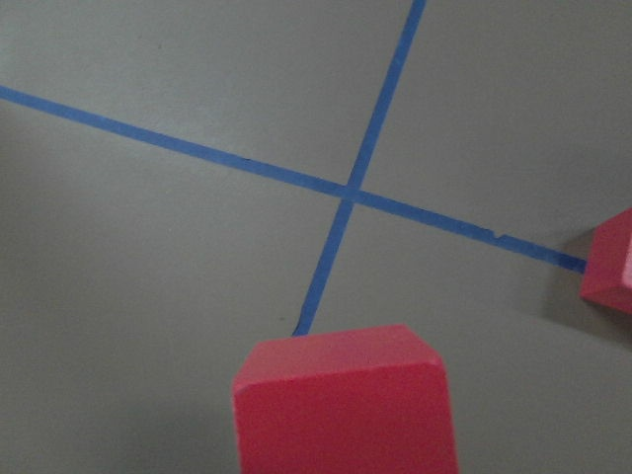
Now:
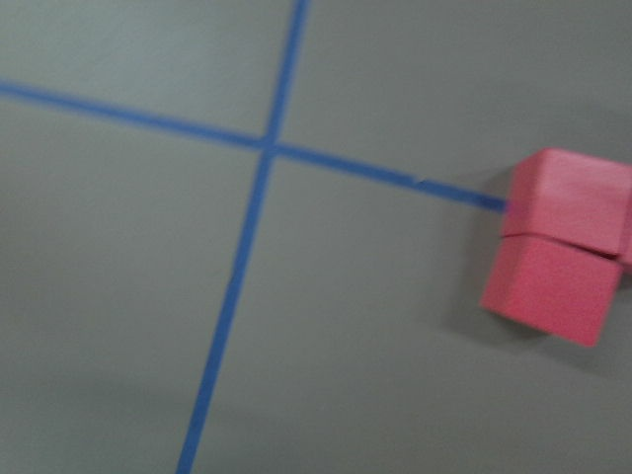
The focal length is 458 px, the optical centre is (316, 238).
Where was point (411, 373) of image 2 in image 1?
[489, 436]
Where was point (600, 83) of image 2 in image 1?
out of view
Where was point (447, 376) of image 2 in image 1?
[529, 442]
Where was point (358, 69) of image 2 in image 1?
[439, 130]
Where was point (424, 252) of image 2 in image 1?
[503, 306]
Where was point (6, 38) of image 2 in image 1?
[110, 79]
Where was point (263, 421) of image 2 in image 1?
out of view
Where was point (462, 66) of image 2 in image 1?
[538, 134]
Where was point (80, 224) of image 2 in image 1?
[154, 253]
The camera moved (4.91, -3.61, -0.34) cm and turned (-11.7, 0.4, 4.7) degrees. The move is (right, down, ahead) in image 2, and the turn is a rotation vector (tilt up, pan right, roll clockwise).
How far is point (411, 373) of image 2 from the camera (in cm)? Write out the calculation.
In image 1: (489, 436)
Lens distortion: small
Corrected for the turn = (489, 436) rotated by (11.7, -0.4, -4.7) degrees = (486, 319)
Disparity in x = 486 − 411 = 75 px
Pixels from centre = 486 − 316 = 170 px
Depth = (focal length × move right − pixels from centre × move ahead) / disparity = (458 × 4.91 − 170 × (-0.34)) / 75 = (2248.78 − (-57.8)) / 75 = 2306.58 / 75 = 30.8 cm
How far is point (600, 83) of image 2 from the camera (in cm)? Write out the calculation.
In image 1: out of view, so can't triangulate
Estimated depth ≈ 30.0 cm
